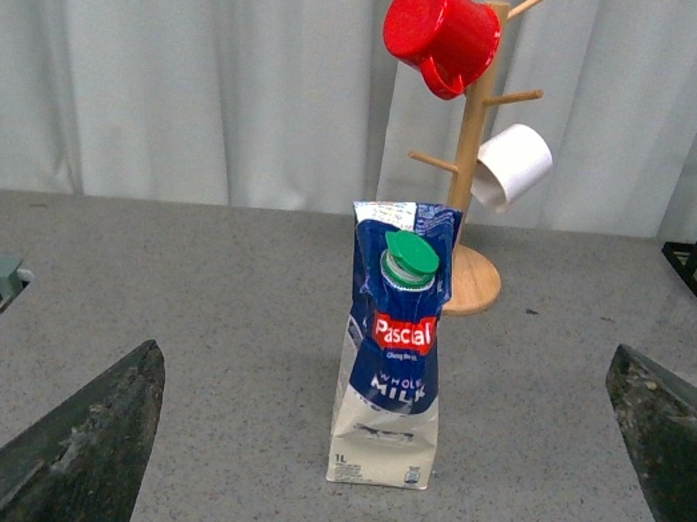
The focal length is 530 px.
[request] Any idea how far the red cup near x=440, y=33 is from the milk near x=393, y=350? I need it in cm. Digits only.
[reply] 25.2
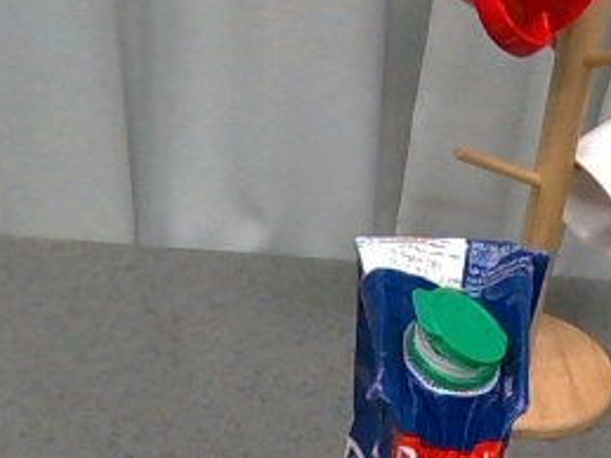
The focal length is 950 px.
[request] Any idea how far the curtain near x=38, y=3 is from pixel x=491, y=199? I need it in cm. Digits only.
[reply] 34.0
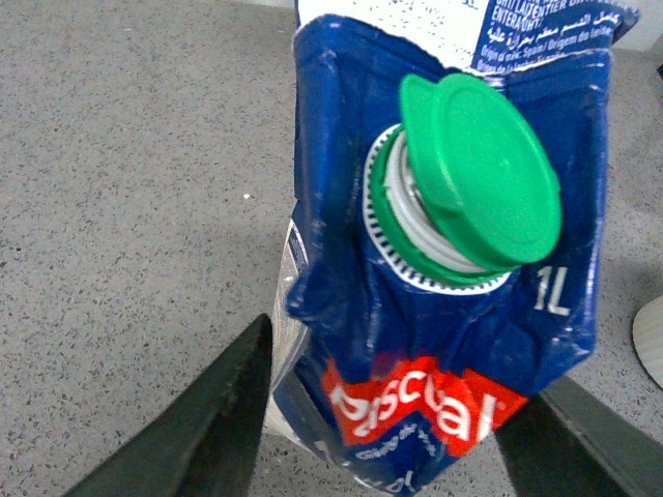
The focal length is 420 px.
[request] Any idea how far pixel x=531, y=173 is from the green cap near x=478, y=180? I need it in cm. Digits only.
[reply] 1.1
